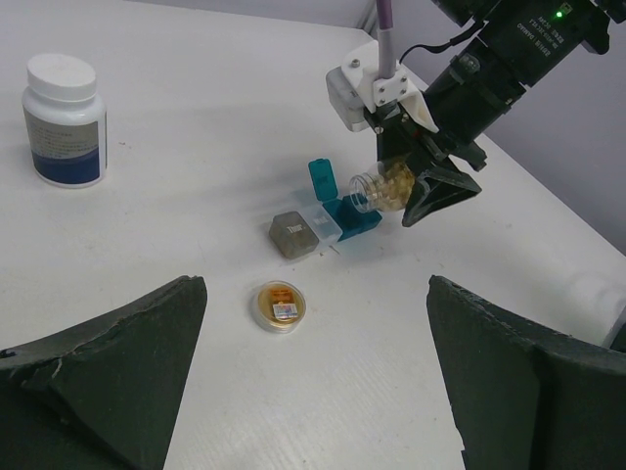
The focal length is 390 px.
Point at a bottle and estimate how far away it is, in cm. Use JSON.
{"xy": [64, 108], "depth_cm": 25.2}
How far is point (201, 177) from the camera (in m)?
0.360
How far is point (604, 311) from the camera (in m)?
0.469
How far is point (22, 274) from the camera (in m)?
0.244
